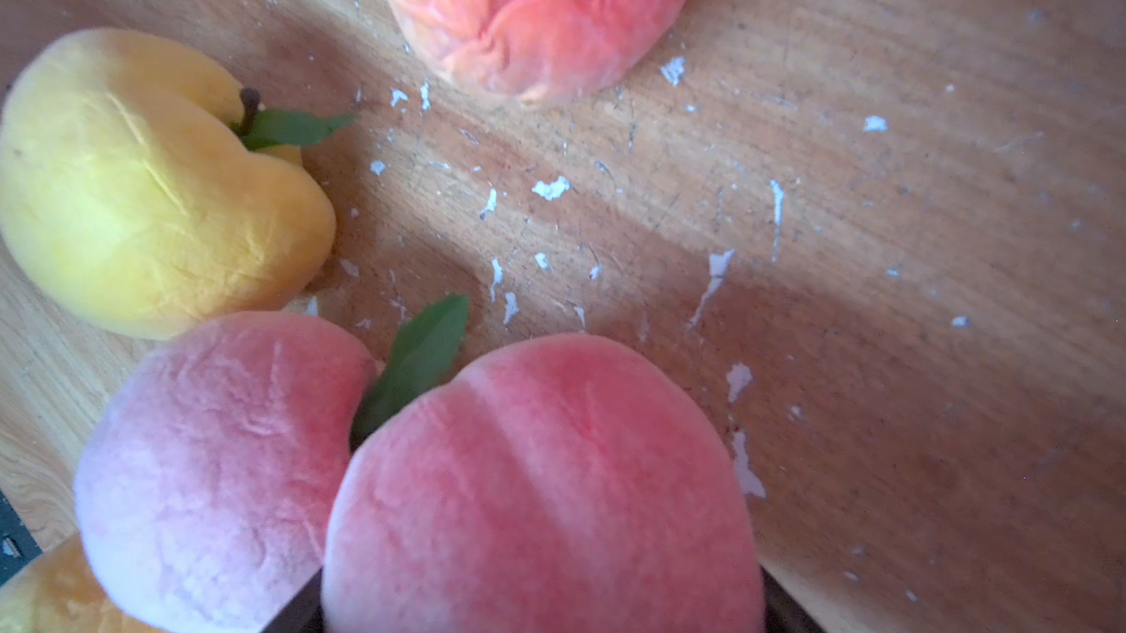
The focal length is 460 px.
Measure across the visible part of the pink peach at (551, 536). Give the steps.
Actual size ≈ 6.9 cm
Edge pixels: (327, 536), (752, 536)
Apparent size = 752 − 327 = 425 px
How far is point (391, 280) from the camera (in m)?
0.157
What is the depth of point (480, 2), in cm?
8.3
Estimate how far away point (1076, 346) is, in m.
0.098
